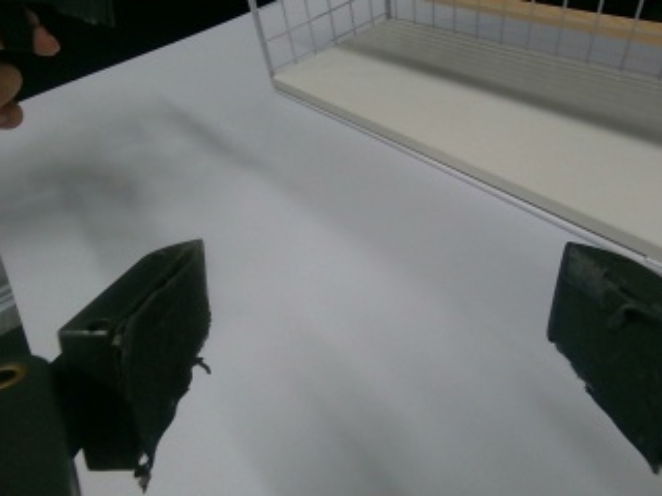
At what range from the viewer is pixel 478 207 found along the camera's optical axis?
0.885 ft

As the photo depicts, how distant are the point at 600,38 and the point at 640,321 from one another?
1.359 ft

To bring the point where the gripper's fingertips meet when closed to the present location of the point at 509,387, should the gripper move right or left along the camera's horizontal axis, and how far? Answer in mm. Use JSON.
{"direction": "right", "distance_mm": 66}

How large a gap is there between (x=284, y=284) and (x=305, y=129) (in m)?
0.166

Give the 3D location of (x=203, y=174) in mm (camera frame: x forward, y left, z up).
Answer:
(343, 97, 56)

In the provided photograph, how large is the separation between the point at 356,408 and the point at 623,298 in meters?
0.139

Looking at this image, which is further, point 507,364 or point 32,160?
point 32,160

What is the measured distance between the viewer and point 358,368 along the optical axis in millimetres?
207

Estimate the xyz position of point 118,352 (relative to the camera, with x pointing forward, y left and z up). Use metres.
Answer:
(0.064, 0.030, -0.015)

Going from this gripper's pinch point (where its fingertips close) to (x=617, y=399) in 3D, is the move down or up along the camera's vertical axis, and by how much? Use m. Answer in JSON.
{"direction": "down", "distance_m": 0.018}

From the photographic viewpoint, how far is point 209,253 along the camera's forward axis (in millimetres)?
279

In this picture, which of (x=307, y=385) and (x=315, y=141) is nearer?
(x=307, y=385)

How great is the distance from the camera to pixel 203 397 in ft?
0.684

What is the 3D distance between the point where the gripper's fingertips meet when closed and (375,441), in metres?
0.099

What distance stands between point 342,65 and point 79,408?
396 millimetres

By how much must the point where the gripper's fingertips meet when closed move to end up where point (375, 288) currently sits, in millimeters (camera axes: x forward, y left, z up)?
(127, -14, -13)

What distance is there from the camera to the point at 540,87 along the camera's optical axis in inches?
12.77

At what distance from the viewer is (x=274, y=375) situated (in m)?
0.212

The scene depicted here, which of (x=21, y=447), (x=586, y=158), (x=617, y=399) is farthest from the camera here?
(x=586, y=158)

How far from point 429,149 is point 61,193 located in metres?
0.287

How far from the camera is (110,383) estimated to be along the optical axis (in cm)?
6.5

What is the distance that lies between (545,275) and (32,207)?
1.201 feet

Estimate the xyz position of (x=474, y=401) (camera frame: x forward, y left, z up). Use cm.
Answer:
(18.7, -6.0, -6.5)

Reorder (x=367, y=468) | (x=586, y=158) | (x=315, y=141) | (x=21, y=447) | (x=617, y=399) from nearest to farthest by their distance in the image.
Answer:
(x=21, y=447) → (x=617, y=399) → (x=367, y=468) → (x=586, y=158) → (x=315, y=141)

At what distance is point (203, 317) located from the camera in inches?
3.58

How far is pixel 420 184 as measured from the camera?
29.3 centimetres

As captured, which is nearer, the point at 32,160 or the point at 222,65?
the point at 32,160
